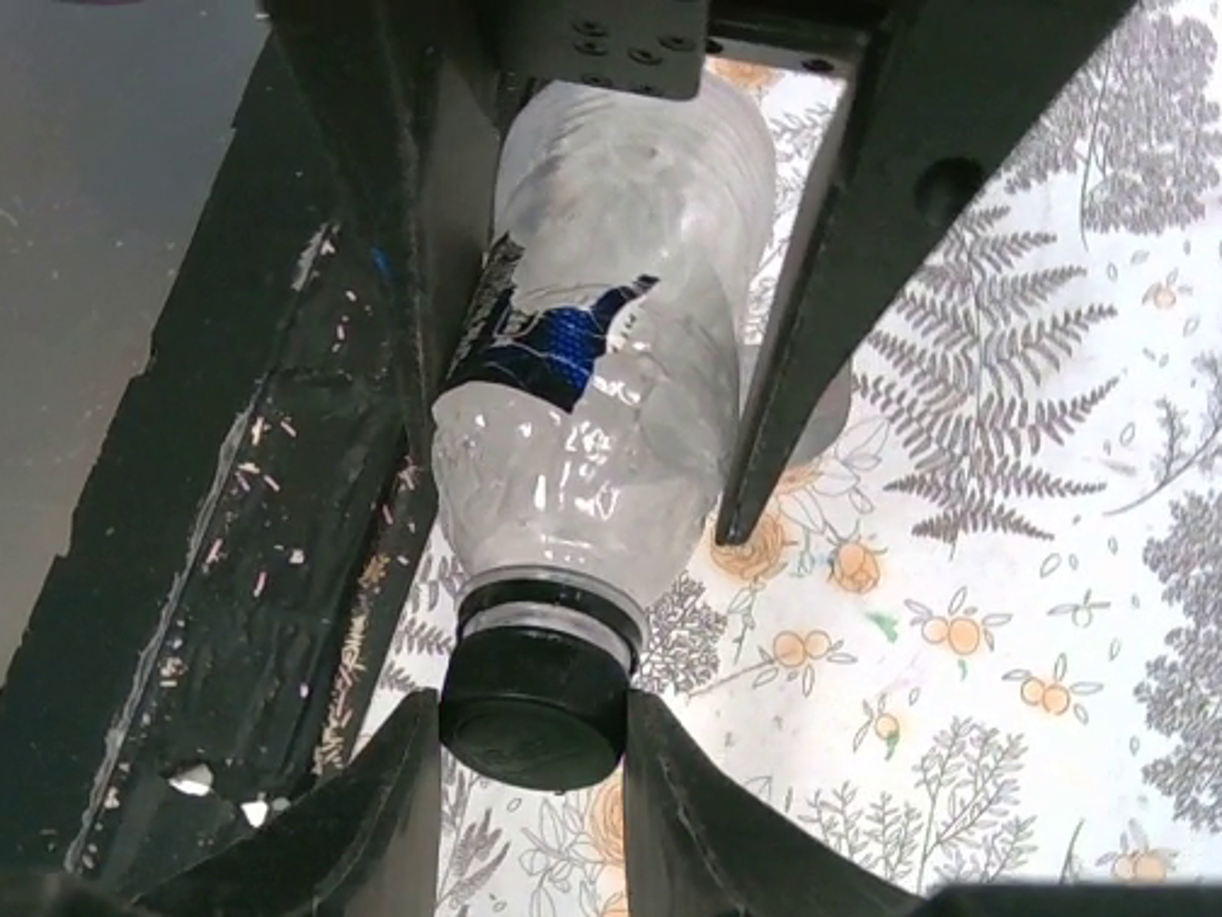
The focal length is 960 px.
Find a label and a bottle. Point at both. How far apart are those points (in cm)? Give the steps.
Label: pixel (541, 352), depth ≈ 15.4 cm
Bottle: pixel (585, 411), depth ≈ 15.1 cm
Gap across the image ≈ 1.2 cm
Depth gap = 15.4 - 15.1 = 0.3 cm
Straight-line distance = √(gap across the image² + depth gap²) = √(1.2² + 0.3²) = 1.2 cm
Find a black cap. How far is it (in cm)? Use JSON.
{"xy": [532, 709], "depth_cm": 13.7}
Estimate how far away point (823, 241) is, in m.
0.132
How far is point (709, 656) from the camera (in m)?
0.341
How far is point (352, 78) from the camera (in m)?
0.130
